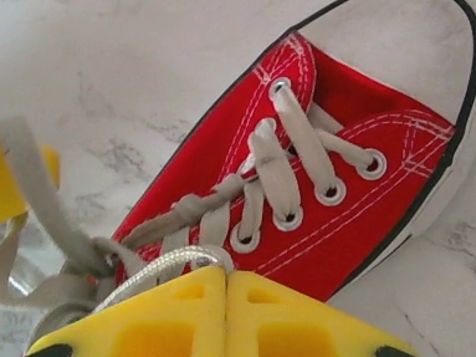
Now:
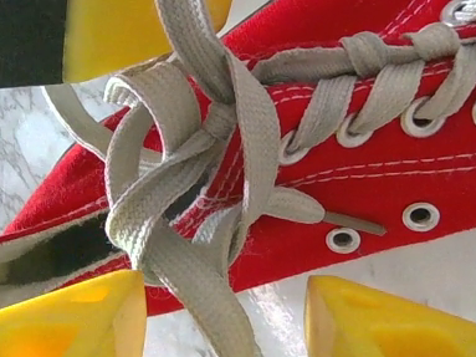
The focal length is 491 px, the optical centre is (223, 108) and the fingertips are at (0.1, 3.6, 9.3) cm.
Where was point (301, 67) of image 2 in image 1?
[153, 233]
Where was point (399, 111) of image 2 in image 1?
[224, 238]
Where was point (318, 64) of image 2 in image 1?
[163, 226]
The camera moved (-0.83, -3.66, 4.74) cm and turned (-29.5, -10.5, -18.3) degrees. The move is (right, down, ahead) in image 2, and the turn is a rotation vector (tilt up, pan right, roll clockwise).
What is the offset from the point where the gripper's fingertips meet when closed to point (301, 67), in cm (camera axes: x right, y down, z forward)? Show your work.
In image 1: (153, 233)
Lens distortion: small
With the camera's turn undone = (153, 233) rotated by (29.5, 10.5, 18.3) degrees = (249, -36)
Parallax in y = -36 − 67 = -103 px
Pixels from centre = -36 − 108 = -144 px
Depth = (focal length × move down − pixels from centre × move ahead) / parallax = (491 × (-3.66) − (-144) × 4.74) / (-103) = (-1797.06 − (-682.56)) / (-103) = -1114.5 / (-103) = 10.8 cm
Right of the camera = (x − centre x) × depth / focal length = (301 − 223) × 10.8 / 491 = 1.7 cm
Down from the camera = (y − centre y) × depth / focal length = (67 − 108) × 10.8 / 491 = -0.9 cm
From the fingertips = (right, down, depth) − fingertips = (1.7, -0.9, 10.8) − (0.1, 3.6, 9.3) = (1.6, -4.5, 1.5) cm
Is that point where the fingertips would close? no
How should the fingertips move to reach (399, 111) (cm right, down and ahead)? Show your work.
In image 1: (224, 238)
Lens distortion: small
With the camera's turn undone = (224, 238) rotated by (29.5, 10.5, 18.3) degrees = (315, -8)
Parallax in y = -8 − 111 = -119 px
Pixels from centre = -8 − 108 = -116 px
Depth = (focal length × move down − pixels from centre × move ahead) / parallax = (491 × (-3.66) − (-116) × 4.74) / (-119) = (-1797.06 − (-549.84)) / (-119) = -1247.22 / (-119) = 10.5 cm
Right of the camera = (x − centre x) × depth / focal length = (399 − 223) × 10.5 / 491 = 3.8 cm
Down from the camera = (y − centre y) × depth / focal length = (111 − 108) × 10.5 / 491 = 0.1 cm
From the fingertips = (right, down, depth) − fingertips = (3.8, 0.1, 10.5) − (0.1, 3.6, 9.3) = (3.7, -3.5, 1.2) cm
Is that point where the fingertips would close? no
